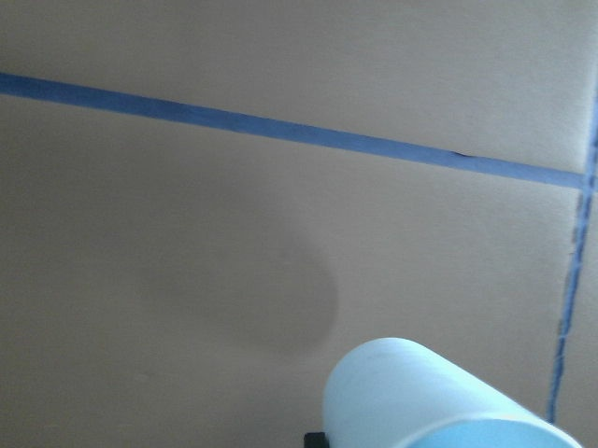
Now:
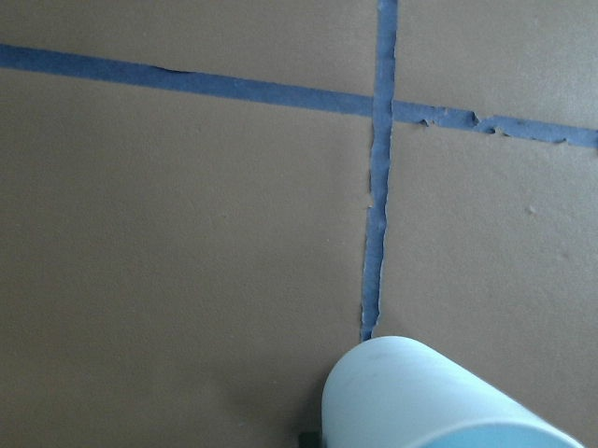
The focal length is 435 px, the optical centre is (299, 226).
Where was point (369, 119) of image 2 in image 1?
[579, 191]
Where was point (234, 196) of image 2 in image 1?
[495, 245]
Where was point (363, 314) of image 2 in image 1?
[563, 324]
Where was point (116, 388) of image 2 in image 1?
hidden
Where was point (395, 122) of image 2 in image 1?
[594, 193]
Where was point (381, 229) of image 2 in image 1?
[577, 268]
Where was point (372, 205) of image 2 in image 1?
[574, 252]
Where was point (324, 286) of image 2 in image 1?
[542, 306]
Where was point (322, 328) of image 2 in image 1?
[539, 334]
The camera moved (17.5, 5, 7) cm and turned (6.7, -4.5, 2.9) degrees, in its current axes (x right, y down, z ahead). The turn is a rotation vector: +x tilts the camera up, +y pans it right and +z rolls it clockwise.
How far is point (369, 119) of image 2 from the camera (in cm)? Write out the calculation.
Same point in image 1: (579, 191)
Lens distortion: small
Without the rotation = (579, 191) rotated by (-6.7, 4.5, -2.9) degrees = (628, 226)
Parallax in x = 628 - 369 = 259 px
Pixels from centre = 628 - 299 = 329 px
Depth = (focal length × move right - pixels from centre × move ahead) / parallax = (435 × 17.5 - 329 × 7) / 259 = (7612.5 - 2303) / 259 = 5309.5 / 259 = 20.5 cm
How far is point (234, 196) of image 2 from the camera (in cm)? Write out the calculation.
Same point in image 1: (495, 245)
Lens distortion: small
Without the rotation = (495, 245) rotated by (-6.7, 4.5, -2.9) degrees = (542, 287)
Parallax in x = 542 - 234 = 308 px
Pixels from centre = 542 - 299 = 243 px
Depth = (focal length × move right - pixels from centre × move ahead) / parallax = (435 × 17.5 - 243 × 7) / 308 = (7612.5 - 1701) / 308 = 5911.5 / 308 = 19.2 cm
